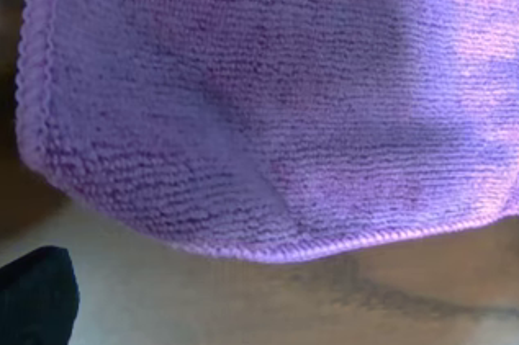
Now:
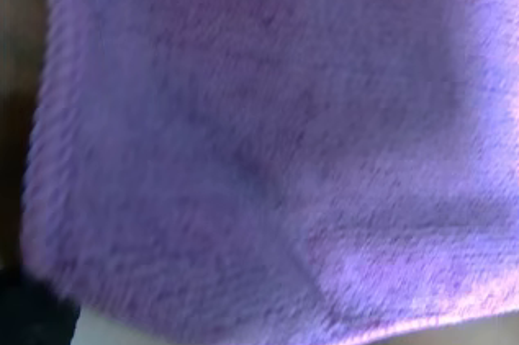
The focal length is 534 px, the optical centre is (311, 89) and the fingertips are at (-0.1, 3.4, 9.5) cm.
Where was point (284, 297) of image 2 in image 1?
[251, 200]
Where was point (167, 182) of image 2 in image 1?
[140, 100]
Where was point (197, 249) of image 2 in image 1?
[168, 152]
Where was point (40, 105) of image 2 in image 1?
[24, 23]
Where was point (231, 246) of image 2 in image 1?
[199, 154]
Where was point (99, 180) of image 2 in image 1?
[79, 90]
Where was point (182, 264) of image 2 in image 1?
[156, 162]
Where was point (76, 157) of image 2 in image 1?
[57, 67]
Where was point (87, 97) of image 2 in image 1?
[63, 20]
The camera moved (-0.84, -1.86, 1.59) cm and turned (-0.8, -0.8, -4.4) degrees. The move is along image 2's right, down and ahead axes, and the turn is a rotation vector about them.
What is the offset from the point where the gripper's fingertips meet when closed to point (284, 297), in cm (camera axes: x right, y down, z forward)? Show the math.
Match in image 1: (251, 200)
Lens distortion: small
Corrected for the turn = (251, 200) rotated by (0.8, 0.8, 4.4) degrees = (251, 187)
Parallax in y = 187 - 297 = -110 px
Pixels from centre = 187 - 89 = 98 px
Depth = (focal length · move down - pixels from centre · move ahead) / parallax = (534 · (-1.86) - 98 · 1.59) / (-110) = (-993.24 - 155.82) / (-110) = -1149.06 / (-110) = 10.4 cm
Right of the camera = (x - centre x) · depth / focal length = (284 - 311) · 10.4 / 534 = -0.5 cm
Down from the camera = (y - centre y) · depth / focal length = (297 - 89) · 10.4 / 534 = 4.1 cm
Offset = (right, down, depth) - fingertips = (-0.5, 4.1, 10.4) - (-0.1, 3.4, 9.5) = (-0.4, 0.7, 0.9) cm
Is that point where the fingertips would close? maybe
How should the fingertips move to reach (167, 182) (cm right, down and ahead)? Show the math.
Match in image 1: (140, 100)
Lens distortion: small
Corrected for the turn = (140, 100) rotated by (0.8, 0.8, 4.4) degrees = (148, 80)
Parallax in y = 80 - 182 = -102 px
Pixels from centre = 80 - 89 = -9 px
Depth = (focal length · move down - pixels from centre · move ahead) / parallax = (534 · (-1.86) - (-9) · 1.59) / (-102) = (-993.24 - (-14.31)) / (-102) = -978.93 / (-102) = 9.6 cm
Right of the camera = (x - centre x) · depth / focal length = (167 - 311) · 9.6 / 534 = -2.6 cm
Down from the camera = (y - centre y) · depth / focal length = (182 - 89) · 9.6 / 534 = 1.7 cm
Offset = (right, down, depth) - fingertips = (-2.6, 1.7, 9.6) - (-0.1, 3.4, 9.5) = (-2.5, -1.7, 0.1) cm
Is that point where the fingertips would close? maybe
